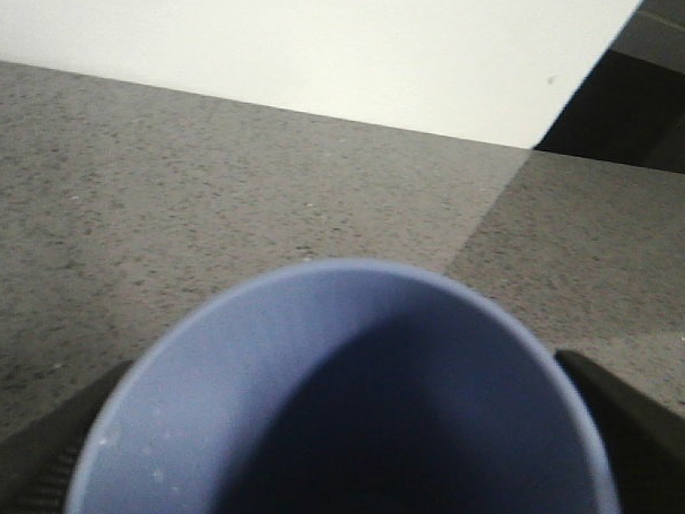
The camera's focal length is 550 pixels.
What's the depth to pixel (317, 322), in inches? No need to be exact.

Its depth is about 4 in.

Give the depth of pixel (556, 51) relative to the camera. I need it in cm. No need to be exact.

Approximately 43 cm.

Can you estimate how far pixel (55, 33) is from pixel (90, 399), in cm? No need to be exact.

The distance is about 28 cm.

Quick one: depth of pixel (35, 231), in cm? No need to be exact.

Estimated at 24 cm.

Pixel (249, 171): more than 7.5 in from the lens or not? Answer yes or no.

yes

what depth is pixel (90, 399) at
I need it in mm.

Estimated at 90 mm.

